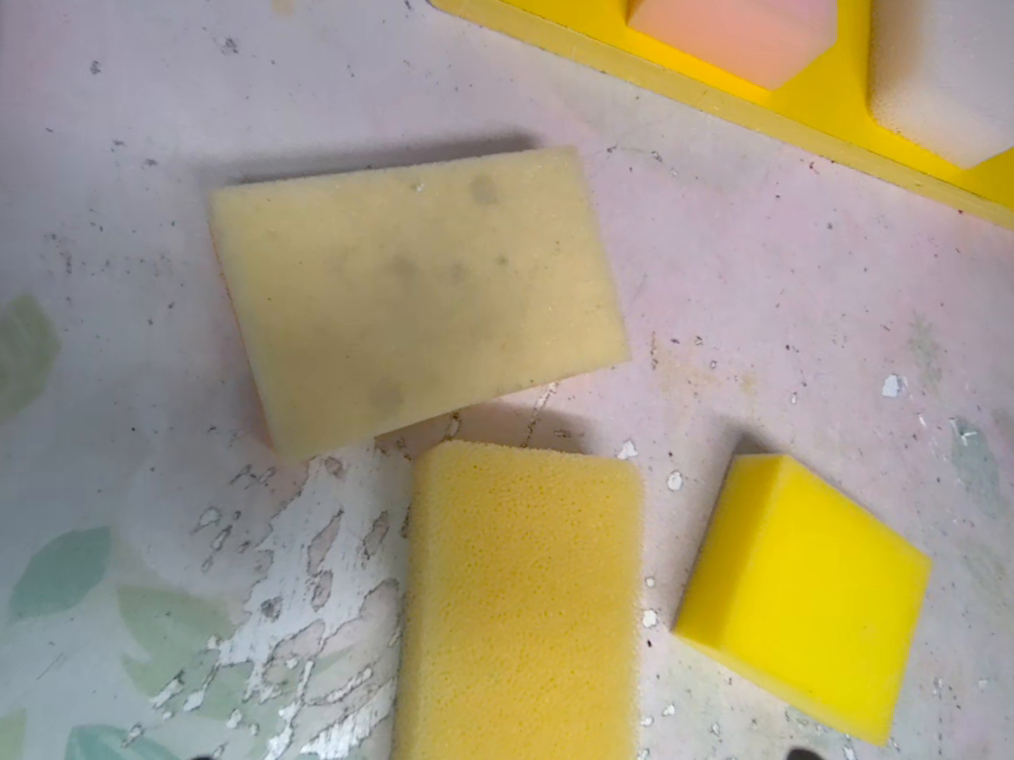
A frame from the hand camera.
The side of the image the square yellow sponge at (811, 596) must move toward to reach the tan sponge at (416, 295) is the left.
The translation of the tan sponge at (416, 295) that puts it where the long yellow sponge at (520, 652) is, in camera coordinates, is 3.0 centimetres right, 9.5 centimetres down and 0.3 centimetres back.
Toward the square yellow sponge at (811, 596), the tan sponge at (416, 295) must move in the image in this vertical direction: down.
